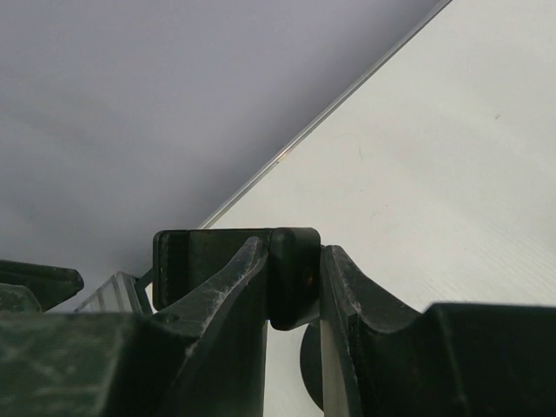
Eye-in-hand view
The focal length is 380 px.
1. I'd like to know how much farther the spot at pixel (479, 162) is than the spot at pixel (287, 248) from where the camera is.
~24.3 cm.
2. Is it the spot at pixel (113, 24) or the spot at pixel (188, 90) that's farther from the camera?
The spot at pixel (188, 90).
3. Estimate the distance between the camera and the spot at pixel (322, 18).
~50.9 cm.
4. Can you tell me which is farther away, the spot at pixel (23, 87) or the spot at pixel (460, 239)?
The spot at pixel (23, 87).
5. Checking: how far is the spot at pixel (188, 90) from the spot at pixel (460, 239)?
~36.1 cm.
